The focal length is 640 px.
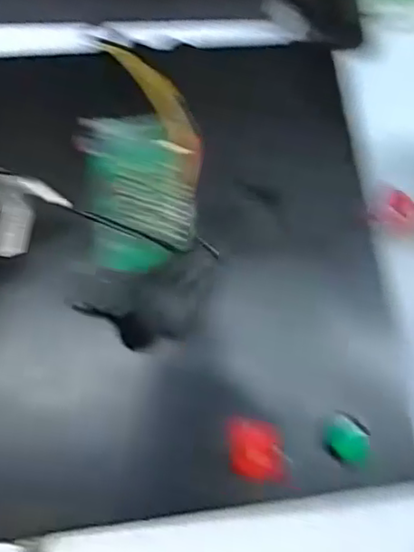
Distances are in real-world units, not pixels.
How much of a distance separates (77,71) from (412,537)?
0.346 metres

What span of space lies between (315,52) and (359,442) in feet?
0.659

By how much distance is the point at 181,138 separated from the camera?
0.301 meters

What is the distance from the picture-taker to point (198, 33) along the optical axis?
0.343 metres

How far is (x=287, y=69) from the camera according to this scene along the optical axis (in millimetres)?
351

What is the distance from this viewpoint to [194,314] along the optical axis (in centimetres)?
30.3

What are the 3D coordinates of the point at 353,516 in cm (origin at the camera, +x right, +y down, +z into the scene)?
(7.2, 11.5, 34.3)

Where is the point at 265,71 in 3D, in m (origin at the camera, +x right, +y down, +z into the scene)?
(0.035, -0.121, 0.357)

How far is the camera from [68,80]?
17.29 inches

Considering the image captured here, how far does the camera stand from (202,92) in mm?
375

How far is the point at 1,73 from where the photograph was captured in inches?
16.80

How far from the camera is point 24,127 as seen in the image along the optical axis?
453 mm

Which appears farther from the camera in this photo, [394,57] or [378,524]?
[394,57]

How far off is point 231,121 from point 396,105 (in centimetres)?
10.4

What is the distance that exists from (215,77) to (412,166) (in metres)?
0.130

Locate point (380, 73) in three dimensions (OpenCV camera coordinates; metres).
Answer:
(0.110, -0.129, 0.390)

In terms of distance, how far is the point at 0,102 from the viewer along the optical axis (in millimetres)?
439

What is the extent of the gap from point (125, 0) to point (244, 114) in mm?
104
